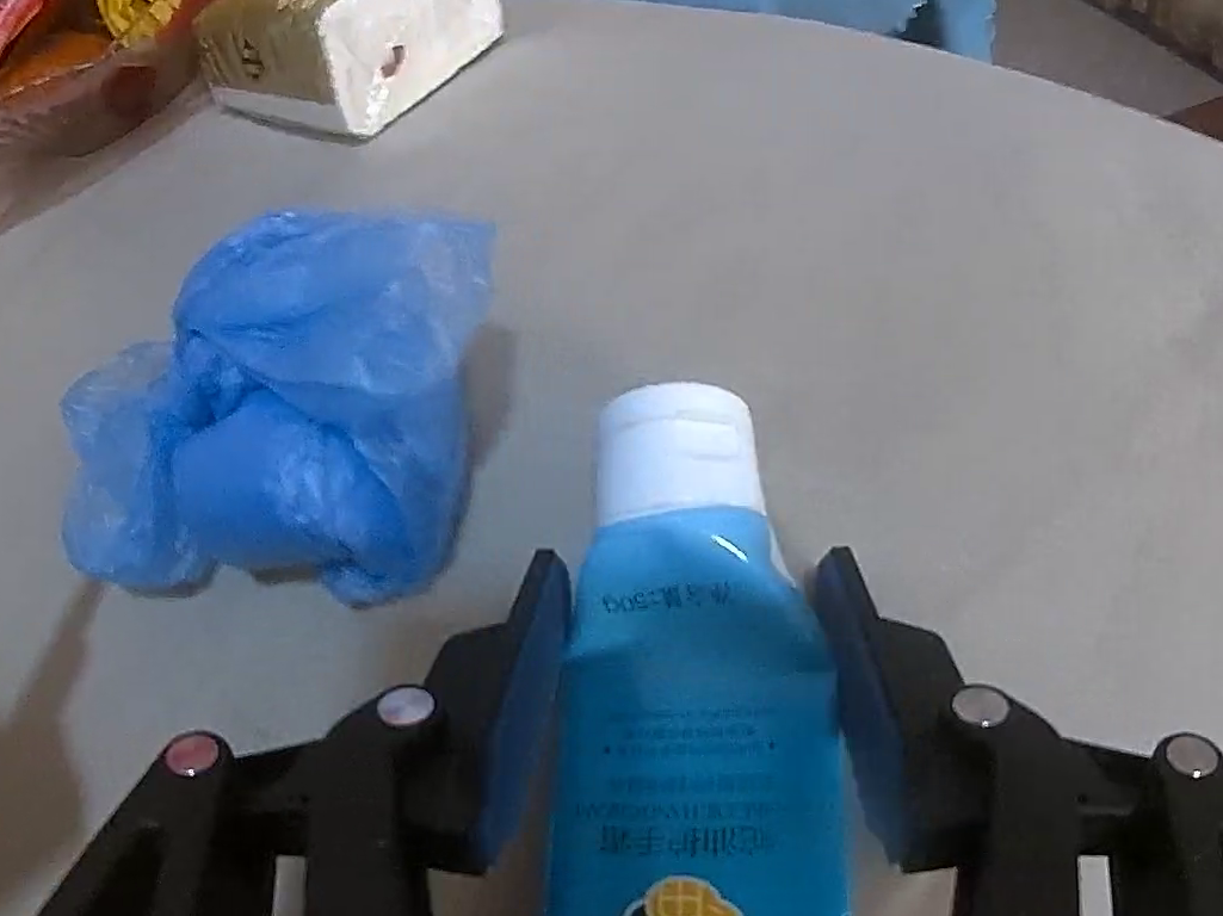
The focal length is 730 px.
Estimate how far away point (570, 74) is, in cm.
25.3
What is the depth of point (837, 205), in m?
0.19
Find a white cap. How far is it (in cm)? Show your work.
Pixel: (674, 447)
Endpoints: (597, 458), (753, 444)
Size in the image = √((753 - 597)² + (458 - 444)²) = 157 px
Real size ≈ 2.6 cm
Depth = focal length · real size / size in the image = 730 · 2.6 / 157 = 12.1 cm
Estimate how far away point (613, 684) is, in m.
0.10
